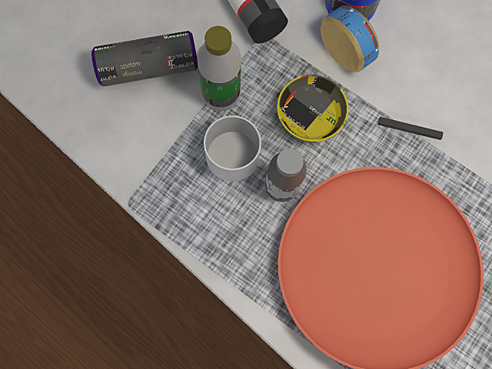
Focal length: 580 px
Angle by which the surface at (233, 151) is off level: 0 degrees
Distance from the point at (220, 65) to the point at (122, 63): 6 inches
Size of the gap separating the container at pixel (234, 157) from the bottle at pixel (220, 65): 1 inch
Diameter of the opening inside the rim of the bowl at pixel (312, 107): 4 inches
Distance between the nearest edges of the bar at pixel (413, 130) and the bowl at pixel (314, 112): 2 inches
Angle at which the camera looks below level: 76 degrees
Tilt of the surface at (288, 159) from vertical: 90 degrees
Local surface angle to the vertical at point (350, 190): 64 degrees
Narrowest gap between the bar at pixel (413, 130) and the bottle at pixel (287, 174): 5 inches
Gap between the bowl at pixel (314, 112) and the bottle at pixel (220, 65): 2 inches
